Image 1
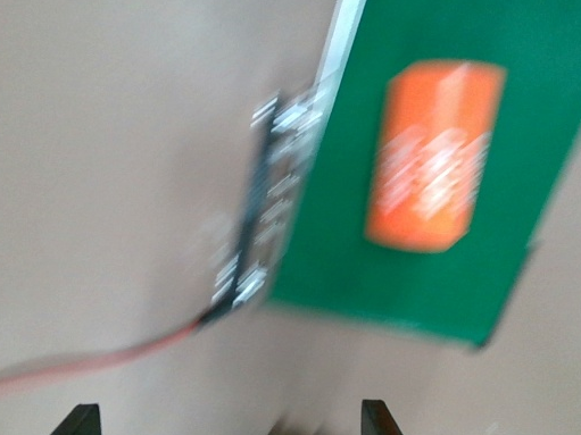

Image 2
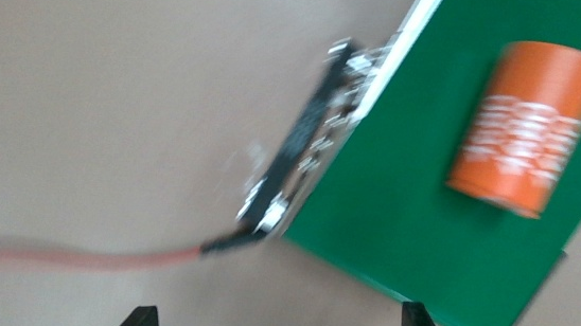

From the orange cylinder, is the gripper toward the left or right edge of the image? Left
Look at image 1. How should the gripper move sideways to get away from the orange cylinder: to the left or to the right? Left
